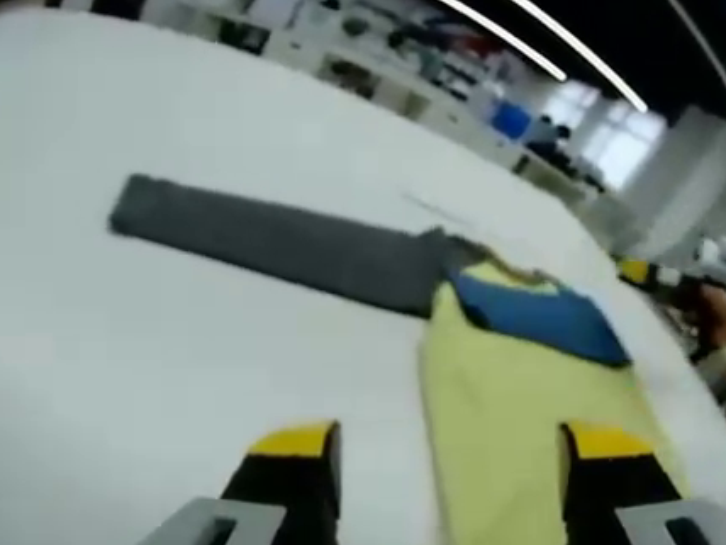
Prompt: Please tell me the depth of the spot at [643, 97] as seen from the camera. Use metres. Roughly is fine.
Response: Estimated at 3.77 m.

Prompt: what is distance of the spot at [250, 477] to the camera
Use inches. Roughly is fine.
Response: Estimated at 3 in.

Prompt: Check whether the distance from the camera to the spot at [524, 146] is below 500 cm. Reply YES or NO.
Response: YES

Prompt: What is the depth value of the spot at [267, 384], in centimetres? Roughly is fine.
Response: Maybe 21 cm.

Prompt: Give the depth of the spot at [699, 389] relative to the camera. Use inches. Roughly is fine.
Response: The spot at [699, 389] sits about 19 in away.

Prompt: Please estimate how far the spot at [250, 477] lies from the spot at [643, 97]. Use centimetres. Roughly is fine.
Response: roughly 621 cm

